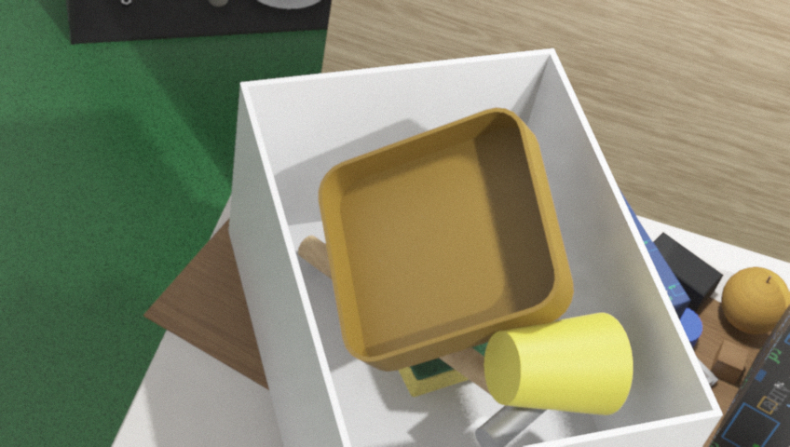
Please estimate how far the tray at 443,241 lies from the cup at 562,365.
17 centimeters.
Need depth of the cup at 562,365 from the camera.
116 centimeters.
Distance of the block at 728,361 relative to the point at 137,182?
121 centimeters.
Looking at this photo, what's the depth of the point at 137,182?
232 centimeters.
How far are the point at 697,85 and the point at 303,358 from each other?
77 centimeters.
Of the block at 728,361 and the point at 82,147, is the latter farther from the camera?
Yes.
